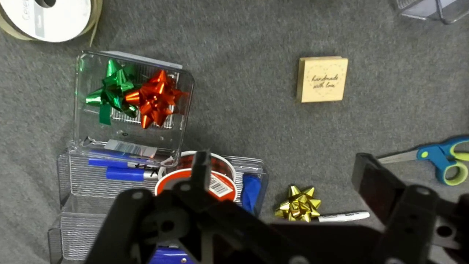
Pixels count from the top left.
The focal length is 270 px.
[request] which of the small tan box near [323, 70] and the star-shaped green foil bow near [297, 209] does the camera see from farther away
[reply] the star-shaped green foil bow
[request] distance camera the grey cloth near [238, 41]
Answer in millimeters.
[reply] 310 millimeters
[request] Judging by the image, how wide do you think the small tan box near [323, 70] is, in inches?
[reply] 2.2 inches
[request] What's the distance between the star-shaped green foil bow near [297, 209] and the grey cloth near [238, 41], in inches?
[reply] 10.0 inches
